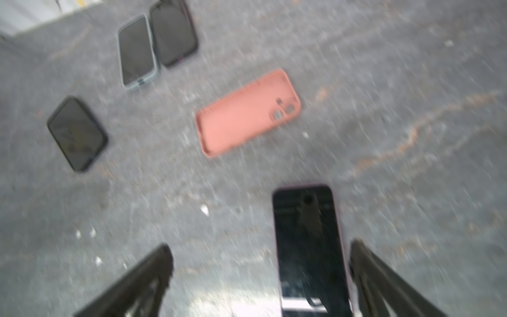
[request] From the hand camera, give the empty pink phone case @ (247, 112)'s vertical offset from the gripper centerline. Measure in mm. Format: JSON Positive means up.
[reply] {"up_mm": 18}
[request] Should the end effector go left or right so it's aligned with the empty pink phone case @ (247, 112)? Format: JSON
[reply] {"answer": "left"}
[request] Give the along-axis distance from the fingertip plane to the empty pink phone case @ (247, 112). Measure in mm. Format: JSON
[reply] {"answer_mm": 195}
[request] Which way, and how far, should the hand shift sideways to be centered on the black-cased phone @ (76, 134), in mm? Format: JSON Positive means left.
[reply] {"left_mm": 330}
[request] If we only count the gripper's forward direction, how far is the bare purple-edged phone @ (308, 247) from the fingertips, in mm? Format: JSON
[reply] {"answer_mm": 68}
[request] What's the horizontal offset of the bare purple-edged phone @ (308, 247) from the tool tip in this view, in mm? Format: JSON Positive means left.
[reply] {"left_mm": -54}
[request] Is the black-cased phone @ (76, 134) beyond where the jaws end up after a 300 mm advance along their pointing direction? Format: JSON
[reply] {"answer": false}
